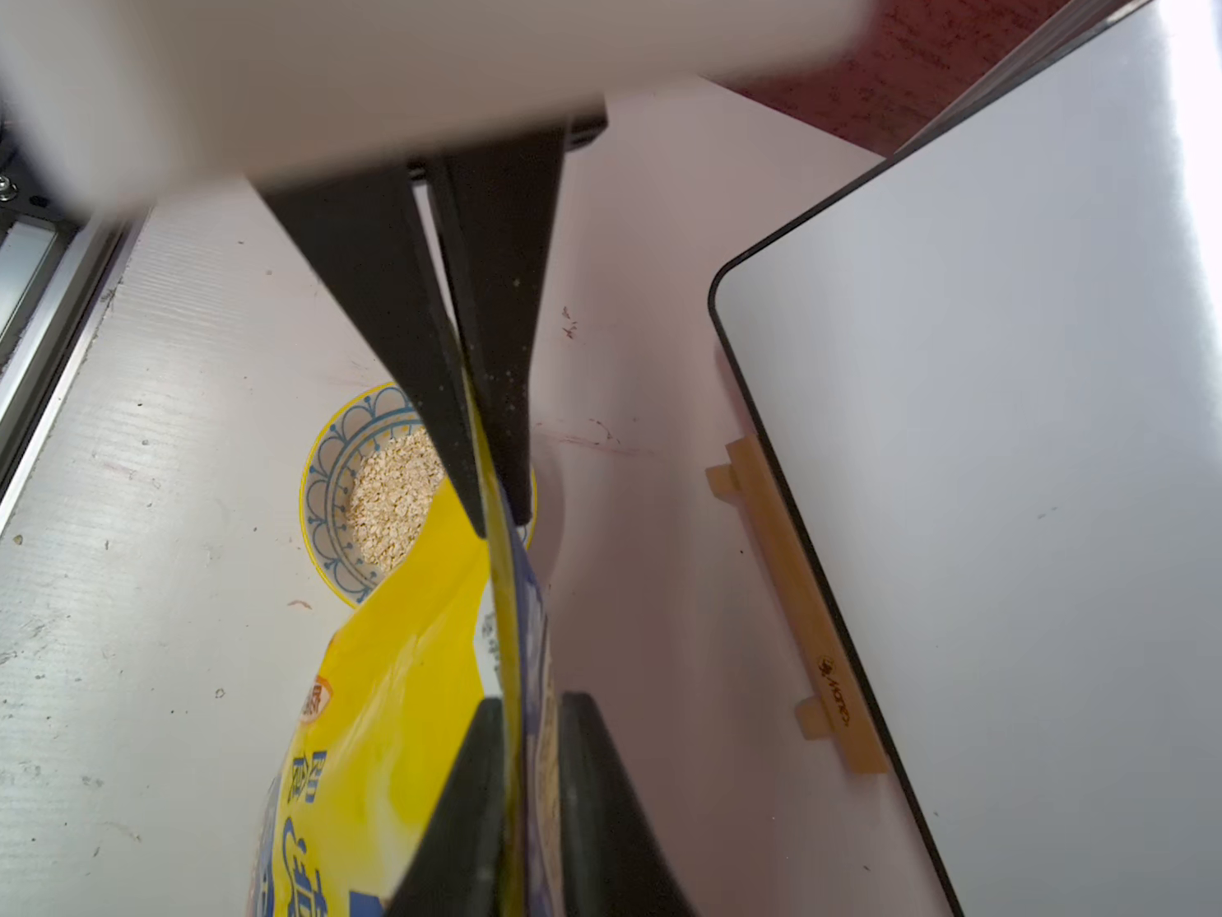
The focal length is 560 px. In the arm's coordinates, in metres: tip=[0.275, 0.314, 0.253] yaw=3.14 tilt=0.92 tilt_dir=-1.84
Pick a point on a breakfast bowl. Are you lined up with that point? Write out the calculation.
Breakfast bowl: at (322, 493)
Spot straight below the gripper: (388, 688)
Error right in the picture ≈ -0.047 m
Error up in the picture ≈ 0.086 m
Picture right, in the arm's axes = (cos(yaw), sin(yaw)) = (cos(3.14), sin(3.14)) = (-1.000, 0.002)
Picture up, in the arm's axes = (-sin(yaw), cos(yaw)) = (-0.002, -1.000)
Move = error right · picture right + error up · picture up = -0.047 · (-1.000, 0.002) + 0.086 · (-0.002, -1.000) = (0.047, -0.086) m
Target = tip + move = (0.275, 0.314) + (0.047, -0.086) = (0.322, 0.228) m
Distance to move = √(0.047² + (-0.086)²) = 0.098 m
Lined up (within 0.02 m)? 0.098 ≥ 0.02, so no
